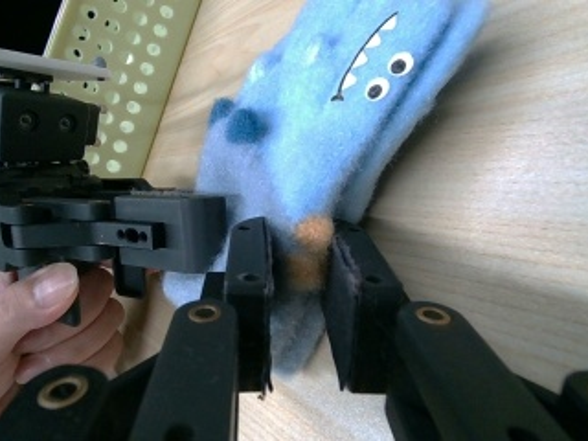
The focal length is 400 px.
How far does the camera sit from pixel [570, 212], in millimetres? 81 millimetres.
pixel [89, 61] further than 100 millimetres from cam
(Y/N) Y.
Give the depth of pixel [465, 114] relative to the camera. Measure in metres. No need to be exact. 0.10 metres.
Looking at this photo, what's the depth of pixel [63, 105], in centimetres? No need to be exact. 18 centimetres.
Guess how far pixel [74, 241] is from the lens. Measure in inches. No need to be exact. 5 inches.
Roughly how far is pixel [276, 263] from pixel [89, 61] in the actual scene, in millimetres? 230 millimetres.
